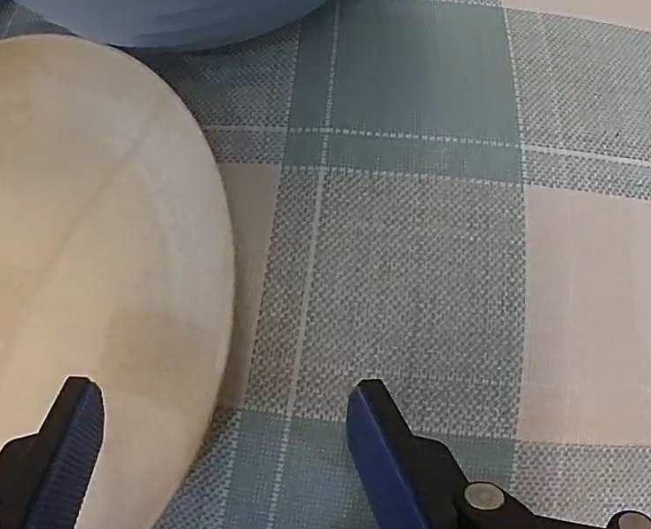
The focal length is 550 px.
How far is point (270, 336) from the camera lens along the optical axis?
155mm

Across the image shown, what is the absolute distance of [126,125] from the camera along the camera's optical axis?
168 mm

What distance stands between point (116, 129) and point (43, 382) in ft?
0.288

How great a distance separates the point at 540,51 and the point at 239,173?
11.9cm

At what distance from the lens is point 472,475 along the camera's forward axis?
13.9 centimetres

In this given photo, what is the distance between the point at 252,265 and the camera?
162mm

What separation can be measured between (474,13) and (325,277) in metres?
0.117

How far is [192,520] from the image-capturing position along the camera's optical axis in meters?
0.139

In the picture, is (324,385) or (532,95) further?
(532,95)

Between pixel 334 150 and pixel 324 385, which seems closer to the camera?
pixel 324 385

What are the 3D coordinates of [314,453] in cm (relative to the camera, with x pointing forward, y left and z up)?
(14.4, 0.2, -5.2)

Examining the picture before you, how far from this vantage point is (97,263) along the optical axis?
6.33 inches

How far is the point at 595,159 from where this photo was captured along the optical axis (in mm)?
165

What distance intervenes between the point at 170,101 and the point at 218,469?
11.0 centimetres

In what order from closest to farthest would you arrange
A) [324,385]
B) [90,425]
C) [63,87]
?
[90,425] < [324,385] < [63,87]

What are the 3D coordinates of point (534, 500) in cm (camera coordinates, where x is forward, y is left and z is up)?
(13.4, -6.1, -6.4)

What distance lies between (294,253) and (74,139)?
0.087 m

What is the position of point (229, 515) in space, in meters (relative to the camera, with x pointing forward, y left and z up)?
(0.139, 0.025, -0.070)

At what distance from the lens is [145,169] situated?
6.49 inches

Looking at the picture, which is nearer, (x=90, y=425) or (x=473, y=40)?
(x=90, y=425)

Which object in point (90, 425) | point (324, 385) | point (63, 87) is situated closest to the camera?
point (90, 425)

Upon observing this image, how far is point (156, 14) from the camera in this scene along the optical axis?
0.133 m
